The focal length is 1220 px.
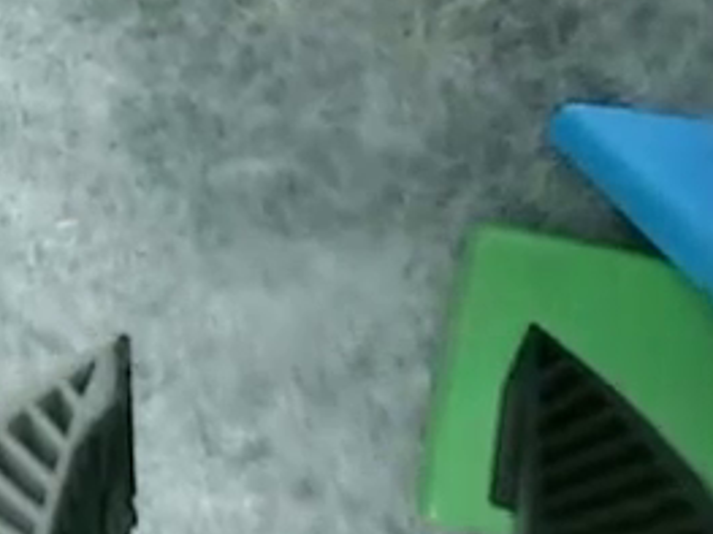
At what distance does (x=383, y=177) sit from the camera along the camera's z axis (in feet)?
0.462

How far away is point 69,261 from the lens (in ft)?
0.463

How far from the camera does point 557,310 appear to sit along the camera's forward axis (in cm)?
13.6

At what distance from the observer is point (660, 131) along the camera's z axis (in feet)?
0.435

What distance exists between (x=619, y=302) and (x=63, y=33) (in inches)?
2.70

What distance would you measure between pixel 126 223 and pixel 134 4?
25mm

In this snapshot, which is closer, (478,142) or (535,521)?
(535,521)

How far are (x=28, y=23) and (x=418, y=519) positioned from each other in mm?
74

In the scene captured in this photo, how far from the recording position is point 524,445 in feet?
0.372

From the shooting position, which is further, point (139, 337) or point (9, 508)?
point (139, 337)

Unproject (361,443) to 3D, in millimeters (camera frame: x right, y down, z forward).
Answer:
(1, 21, 148)

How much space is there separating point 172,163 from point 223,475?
38 millimetres

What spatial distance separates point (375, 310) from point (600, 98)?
3.5 cm

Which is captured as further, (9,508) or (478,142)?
(478,142)

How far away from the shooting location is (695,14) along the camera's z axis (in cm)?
13.9

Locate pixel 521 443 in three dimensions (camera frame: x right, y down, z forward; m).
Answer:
(0.015, 0.016, 0.115)

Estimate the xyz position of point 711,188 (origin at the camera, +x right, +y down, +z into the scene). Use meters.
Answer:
(0.037, -0.008, 0.131)

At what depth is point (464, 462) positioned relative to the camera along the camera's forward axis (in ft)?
0.454

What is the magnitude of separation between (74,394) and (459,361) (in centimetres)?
4.4

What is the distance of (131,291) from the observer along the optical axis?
14.2 cm

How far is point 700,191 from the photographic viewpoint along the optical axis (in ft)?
0.432
